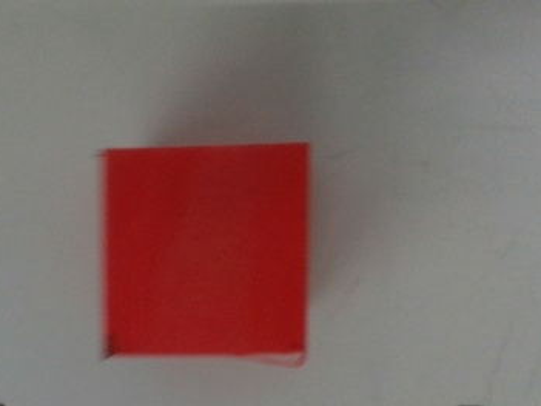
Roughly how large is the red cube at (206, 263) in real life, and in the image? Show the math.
Physical span ~ 5.0 cm
Opposite edges: (206, 147), (206, 354)
Span in pixels = 354 - 147 = 207 px
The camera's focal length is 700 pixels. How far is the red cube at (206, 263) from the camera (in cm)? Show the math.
Depth = focal length * physical span / span in pixels = 700 * 5.0 / 207 = 16.9 cm
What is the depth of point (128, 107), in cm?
21.6
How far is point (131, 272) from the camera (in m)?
0.170
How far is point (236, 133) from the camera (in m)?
0.215
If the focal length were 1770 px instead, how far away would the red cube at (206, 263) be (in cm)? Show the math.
Depth = focal length * physical span / span in pixels = 1770 * 5.0 / 207 = 42.8 cm
